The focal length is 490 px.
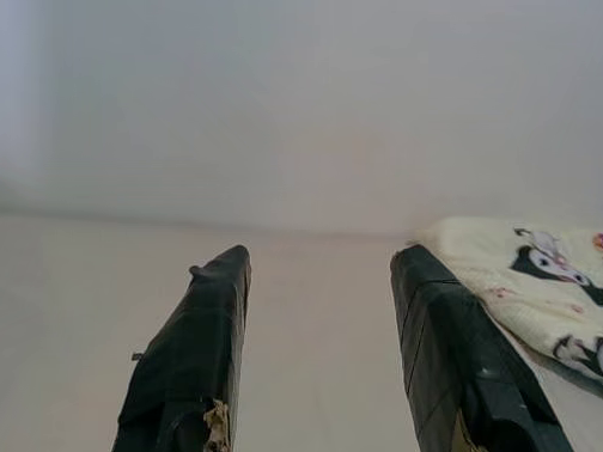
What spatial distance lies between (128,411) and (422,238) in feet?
3.296

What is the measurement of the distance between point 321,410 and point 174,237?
440 mm

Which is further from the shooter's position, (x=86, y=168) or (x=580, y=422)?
(x=86, y=168)

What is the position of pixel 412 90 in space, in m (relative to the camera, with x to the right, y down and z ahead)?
(0.208, -0.258, 0.928)

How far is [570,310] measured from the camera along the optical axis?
835 millimetres

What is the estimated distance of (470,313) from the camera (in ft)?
0.259

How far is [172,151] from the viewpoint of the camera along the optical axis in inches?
34.62

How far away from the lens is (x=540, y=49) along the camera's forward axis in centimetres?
95.0

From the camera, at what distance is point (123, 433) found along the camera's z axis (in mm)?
63

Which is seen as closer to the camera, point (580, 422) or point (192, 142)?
point (580, 422)

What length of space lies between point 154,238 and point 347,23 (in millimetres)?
518

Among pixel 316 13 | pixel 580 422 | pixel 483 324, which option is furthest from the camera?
pixel 316 13

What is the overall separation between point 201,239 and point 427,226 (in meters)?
0.474

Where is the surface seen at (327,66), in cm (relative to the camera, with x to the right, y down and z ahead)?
(4.5, -28.9, 87.4)

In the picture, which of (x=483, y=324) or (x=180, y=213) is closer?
(x=483, y=324)

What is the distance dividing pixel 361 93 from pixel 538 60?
14.16 inches

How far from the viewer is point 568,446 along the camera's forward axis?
2.69 inches

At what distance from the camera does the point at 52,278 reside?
0.731 meters

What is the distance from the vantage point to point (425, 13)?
2.867ft

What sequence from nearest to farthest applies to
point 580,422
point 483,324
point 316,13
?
point 483,324
point 580,422
point 316,13

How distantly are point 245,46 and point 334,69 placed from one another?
167 mm

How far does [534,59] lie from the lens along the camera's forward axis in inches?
37.65

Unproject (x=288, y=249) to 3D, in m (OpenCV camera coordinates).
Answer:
(-0.027, 0.044, 0.932)
